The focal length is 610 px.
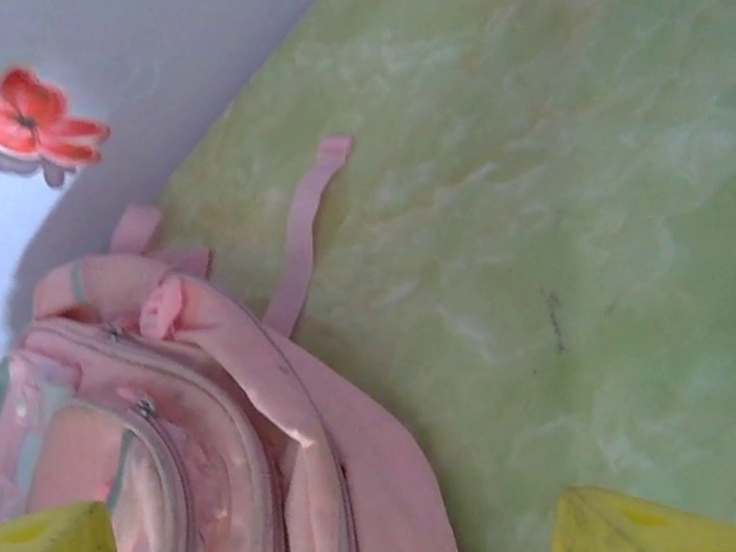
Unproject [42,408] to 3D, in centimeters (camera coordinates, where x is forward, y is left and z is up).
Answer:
(35.3, 19.8, -8.1)

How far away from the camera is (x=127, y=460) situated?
0.251 m

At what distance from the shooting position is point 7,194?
0.466m

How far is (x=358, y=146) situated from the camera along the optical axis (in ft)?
1.189

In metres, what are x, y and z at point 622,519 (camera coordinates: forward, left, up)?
(0.080, -0.033, -0.032)

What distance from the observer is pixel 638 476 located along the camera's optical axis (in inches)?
8.81

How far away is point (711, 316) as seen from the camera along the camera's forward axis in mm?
225

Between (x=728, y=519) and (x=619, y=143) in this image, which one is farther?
(x=619, y=143)

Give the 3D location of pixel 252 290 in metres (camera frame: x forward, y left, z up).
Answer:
(0.388, 0.075, -0.009)

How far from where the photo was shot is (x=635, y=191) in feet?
0.835

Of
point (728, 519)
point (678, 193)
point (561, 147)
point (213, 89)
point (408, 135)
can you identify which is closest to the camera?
point (728, 519)

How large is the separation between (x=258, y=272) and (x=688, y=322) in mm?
246

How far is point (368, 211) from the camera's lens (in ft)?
1.126

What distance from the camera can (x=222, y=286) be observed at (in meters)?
0.408

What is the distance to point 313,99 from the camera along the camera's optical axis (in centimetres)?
40.2

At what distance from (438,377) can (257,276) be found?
153 millimetres

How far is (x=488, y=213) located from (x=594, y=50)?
0.086 meters

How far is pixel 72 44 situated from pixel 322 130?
19.0cm

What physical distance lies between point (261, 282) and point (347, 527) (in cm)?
19.5

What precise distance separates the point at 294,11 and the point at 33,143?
8.76 inches

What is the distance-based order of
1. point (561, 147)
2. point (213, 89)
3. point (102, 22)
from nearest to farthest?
point (561, 147) < point (102, 22) < point (213, 89)

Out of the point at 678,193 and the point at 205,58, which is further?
the point at 205,58

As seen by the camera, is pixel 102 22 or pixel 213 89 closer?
pixel 102 22
